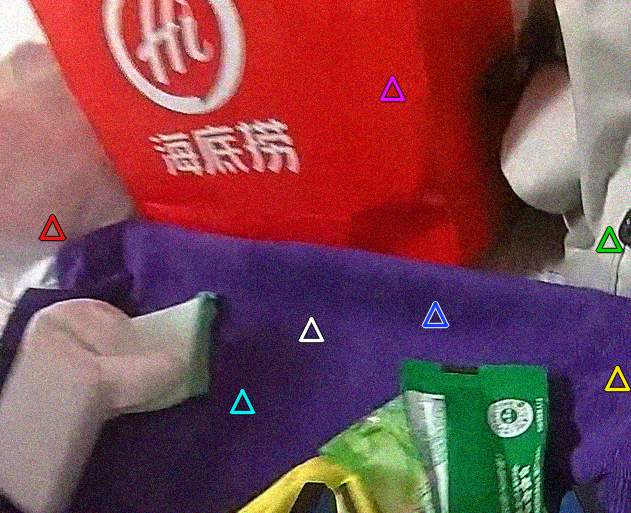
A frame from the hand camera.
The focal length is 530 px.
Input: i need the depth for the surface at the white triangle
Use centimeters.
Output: 26.1
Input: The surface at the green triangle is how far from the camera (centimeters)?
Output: 17.8
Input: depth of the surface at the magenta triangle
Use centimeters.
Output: 19.1
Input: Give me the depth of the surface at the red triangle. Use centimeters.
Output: 34.2
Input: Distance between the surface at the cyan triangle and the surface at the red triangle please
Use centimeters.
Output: 20.5
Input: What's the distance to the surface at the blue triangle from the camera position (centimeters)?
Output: 22.2
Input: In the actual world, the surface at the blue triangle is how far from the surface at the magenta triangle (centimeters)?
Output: 9.8
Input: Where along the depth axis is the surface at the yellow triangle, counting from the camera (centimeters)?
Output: 15.5
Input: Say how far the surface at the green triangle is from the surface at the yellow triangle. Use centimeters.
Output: 5.6
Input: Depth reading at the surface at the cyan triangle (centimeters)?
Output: 24.5
